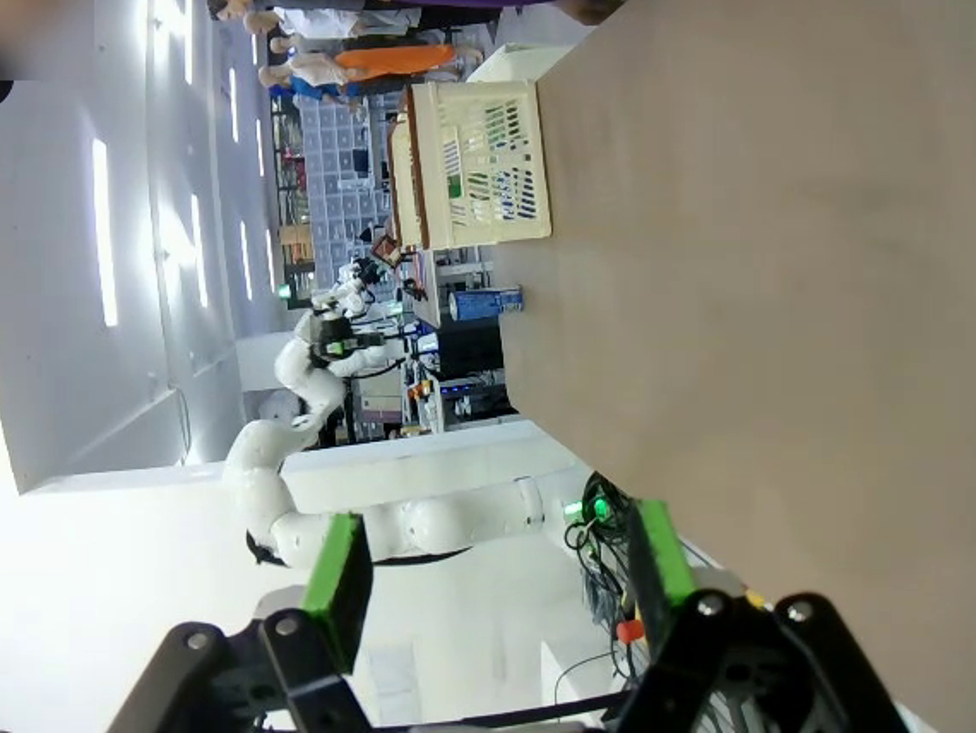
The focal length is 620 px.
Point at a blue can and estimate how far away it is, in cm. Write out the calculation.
Position in the image: (476, 302)
Opposite edges: (449, 307), (522, 301)
Apparent size = sqrt((522 - 449)**2 + (307 - 301)**2) = 73 px
True size ~ 12.7 cm
Distance from the camera = focal length * true size / apparent size = 620 * 12.7 / 73 = 107.9 cm
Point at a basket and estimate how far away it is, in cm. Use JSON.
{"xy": [487, 170], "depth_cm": 86.0}
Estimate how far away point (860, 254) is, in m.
0.331
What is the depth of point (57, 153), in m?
2.213
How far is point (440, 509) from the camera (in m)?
1.045
